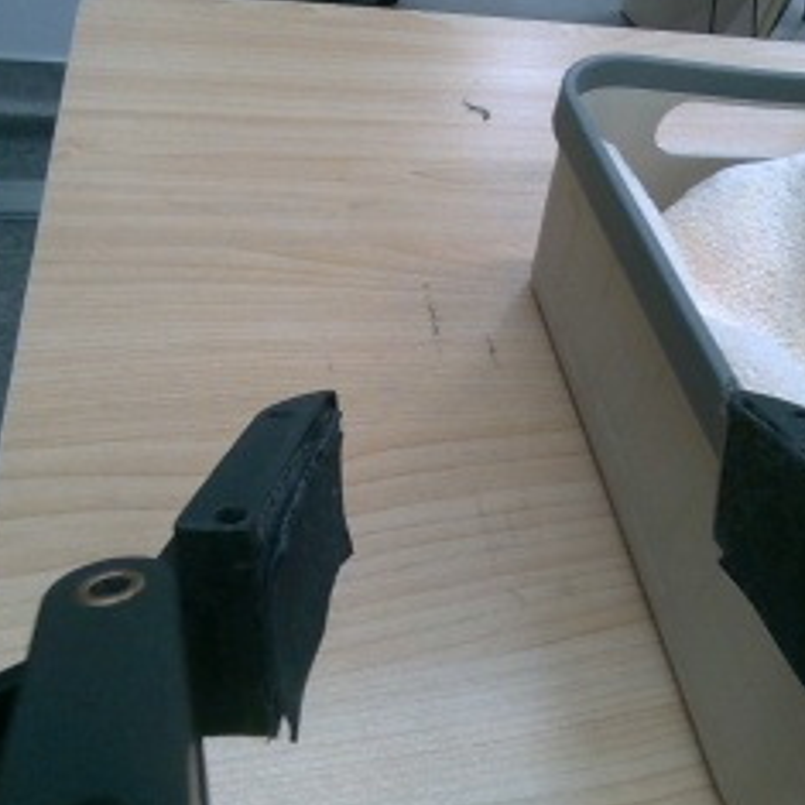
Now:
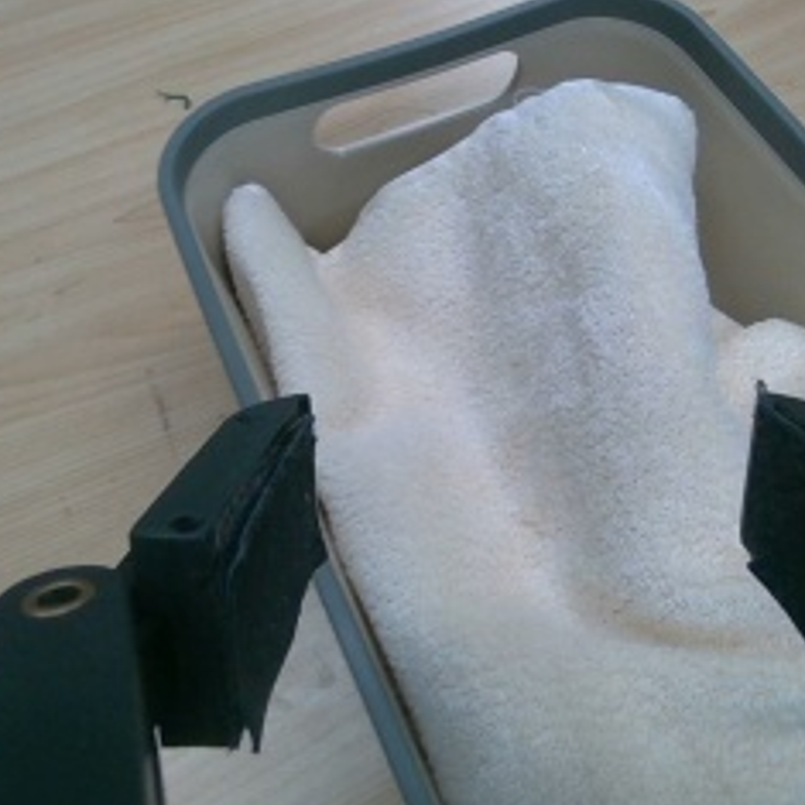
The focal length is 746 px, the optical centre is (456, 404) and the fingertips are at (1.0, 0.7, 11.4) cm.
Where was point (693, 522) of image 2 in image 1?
out of view
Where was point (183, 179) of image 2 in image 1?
[578, 98]
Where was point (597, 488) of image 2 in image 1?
out of view
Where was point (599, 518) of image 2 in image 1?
out of view
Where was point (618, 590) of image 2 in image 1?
out of view
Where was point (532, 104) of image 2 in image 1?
out of view
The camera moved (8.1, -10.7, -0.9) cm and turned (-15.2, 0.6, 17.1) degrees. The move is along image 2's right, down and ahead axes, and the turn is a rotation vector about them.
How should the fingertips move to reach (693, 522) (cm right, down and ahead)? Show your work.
Same point in image 1: out of view, so can't triangulate
Estimated depth ≈ 16.8 cm
Right of the camera = (x - centre x) · depth / focal length = (693 - 456) · 16.8 / 746 = 5.3 cm
Down from the camera = (y - centre y) · depth / focal length = (522 - 404) · 16.8 / 746 = 2.7 cm
Offset = (right, down, depth) - fingertips = (5.3, 2.7, 16.8) - (1.0, 0.7, 11.4) = (4.3, 2.0, 5.4) cm
Would the fingertips close on that exact spot? no
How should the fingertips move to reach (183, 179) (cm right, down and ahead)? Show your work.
Same point in image 1: (578, 98)
Lens distortion: small
Without the rotation = (578, 98) rotated by (15.2, -0.6, -17.1) degrees = (446, -192)
Parallax in y = -192 - 179 = -371 px
Pixels from centre = -192 - 404 = -596 px
Depth = (focal length · move down - pixels from centre · move ahead) / parallax = (746 · (-10.7) - (-596) · (-0.9)) / (-371) = (-7982.2 - 536.4) / (-371) = -8518.6 / (-371) = 23.0 cm
Right of the camera = (x - centre x) · depth / focal length = (183 - 456) · 23.0 / 746 = -8.4 cm
Down from the camera = (y - centre y) · depth / focal length = (179 - 404) · 23.0 / 746 = -6.9 cm
Offset = (right, down, depth) - fingertips = (-8.4, -6.9, 23.0) - (1.0, 0.7, 11.4) = (-9.4, -7.6, 11.6) cm
Would the fingertips close on that exact spot? no
